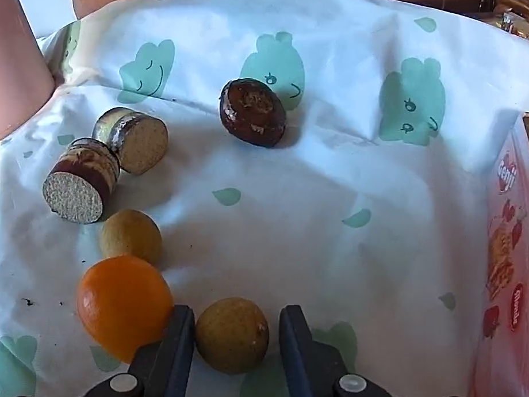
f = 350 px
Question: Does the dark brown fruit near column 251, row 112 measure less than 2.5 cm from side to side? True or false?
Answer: false

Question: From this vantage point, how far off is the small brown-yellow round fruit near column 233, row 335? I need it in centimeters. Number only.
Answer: 10.8

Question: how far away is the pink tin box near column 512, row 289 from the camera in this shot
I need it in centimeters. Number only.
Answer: 9.6

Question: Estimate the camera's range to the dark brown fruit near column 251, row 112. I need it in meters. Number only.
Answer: 0.184

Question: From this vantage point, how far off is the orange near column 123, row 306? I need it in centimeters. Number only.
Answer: 10.8

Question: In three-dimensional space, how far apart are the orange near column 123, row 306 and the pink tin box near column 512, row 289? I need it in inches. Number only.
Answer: 5.3

